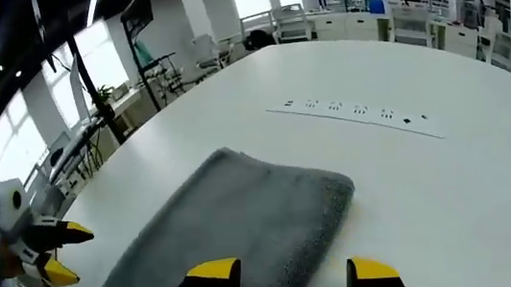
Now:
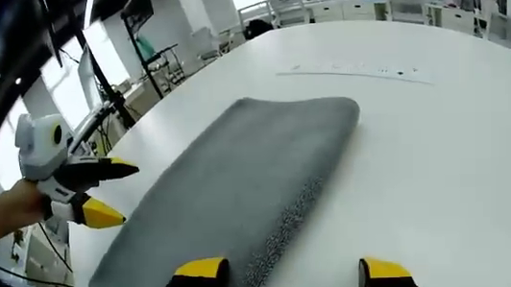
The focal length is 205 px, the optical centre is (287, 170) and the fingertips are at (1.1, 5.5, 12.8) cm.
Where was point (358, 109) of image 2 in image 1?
[352, 188]
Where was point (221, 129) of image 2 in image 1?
[200, 184]
